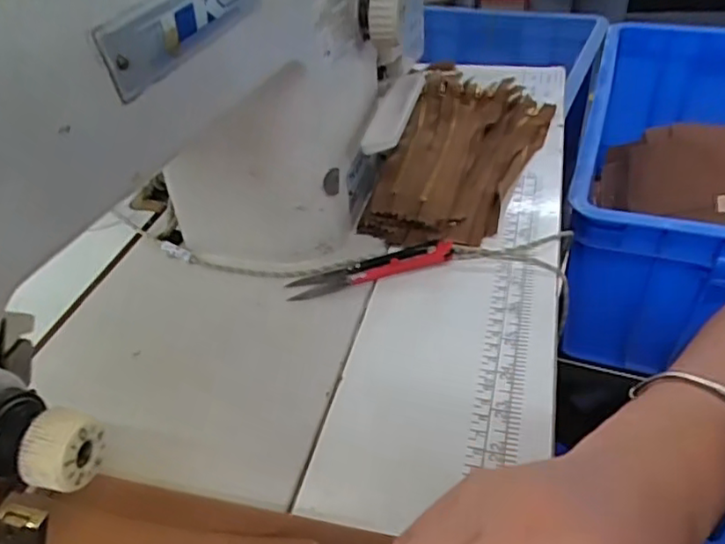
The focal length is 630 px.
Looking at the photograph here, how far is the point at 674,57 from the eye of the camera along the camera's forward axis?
87.6 cm

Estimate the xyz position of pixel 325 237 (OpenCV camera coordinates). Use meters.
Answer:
(-0.024, -0.023, 0.410)

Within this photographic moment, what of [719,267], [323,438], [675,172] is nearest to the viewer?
[323,438]

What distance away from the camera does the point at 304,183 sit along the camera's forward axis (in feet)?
1.238

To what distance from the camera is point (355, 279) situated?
0.394 metres

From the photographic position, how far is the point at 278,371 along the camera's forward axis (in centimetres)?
34.4

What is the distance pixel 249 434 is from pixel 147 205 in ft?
0.780

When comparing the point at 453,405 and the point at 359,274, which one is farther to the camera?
the point at 359,274

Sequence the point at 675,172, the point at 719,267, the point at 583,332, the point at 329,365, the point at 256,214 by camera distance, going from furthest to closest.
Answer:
the point at 675,172
the point at 583,332
the point at 719,267
the point at 256,214
the point at 329,365

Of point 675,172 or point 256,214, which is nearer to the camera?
point 256,214

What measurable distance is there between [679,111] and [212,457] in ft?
2.609

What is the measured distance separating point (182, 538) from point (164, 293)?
0.174 metres

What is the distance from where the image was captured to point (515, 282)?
1.275 ft

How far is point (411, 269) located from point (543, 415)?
0.126 m

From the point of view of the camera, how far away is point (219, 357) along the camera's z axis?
35.9 cm

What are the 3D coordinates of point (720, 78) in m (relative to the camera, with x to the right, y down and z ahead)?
(0.482, -0.260, 0.844)

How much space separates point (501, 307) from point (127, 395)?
0.217 m

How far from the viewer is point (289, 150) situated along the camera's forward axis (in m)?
0.363

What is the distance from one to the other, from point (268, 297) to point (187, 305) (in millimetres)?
51

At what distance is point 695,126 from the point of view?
2.746ft

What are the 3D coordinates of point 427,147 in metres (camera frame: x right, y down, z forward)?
(0.051, -0.097, 0.490)

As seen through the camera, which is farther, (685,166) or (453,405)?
(685,166)

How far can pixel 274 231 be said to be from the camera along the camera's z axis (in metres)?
0.398
